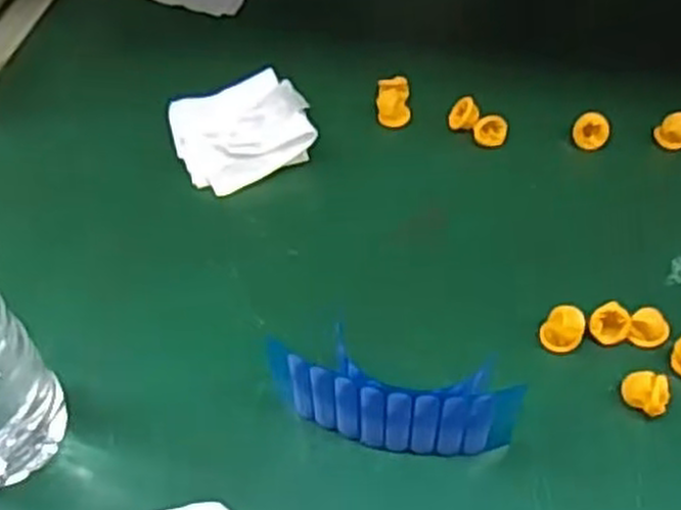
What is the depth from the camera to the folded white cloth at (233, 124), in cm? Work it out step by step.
Edges: (176, 155), (308, 108)
Real span across the view ~ 8.6 cm
Span in pixels = sqrt((308 - 176)**2 + (155 - 108)**2) = 140 px
Focal length ~ 790 px
Distance = focal length * real span / span in pixels = 790 * 8.6 / 140 = 48.5 cm
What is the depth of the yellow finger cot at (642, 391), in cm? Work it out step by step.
Edges: (619, 394), (671, 394)
Real span across the view ~ 2.5 cm
Span in pixels = 671 - 619 = 52 px
Distance = focal length * real span / span in pixels = 790 * 2.5 / 52 = 38.0 cm
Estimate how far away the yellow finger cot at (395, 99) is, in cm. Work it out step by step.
Edges: (394, 76), (394, 129)
Real span across the view ~ 3.4 cm
Span in pixels = 129 - 76 = 53 px
Distance = focal length * real span / span in pixels = 790 * 3.4 / 53 = 50.7 cm
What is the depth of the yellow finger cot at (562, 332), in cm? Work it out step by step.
Edges: (562, 304), (562, 354)
Real span across the view ~ 2.5 cm
Span in pixels = 354 - 304 = 50 px
Distance = focal length * real span / span in pixels = 790 * 2.5 / 50 = 39.5 cm
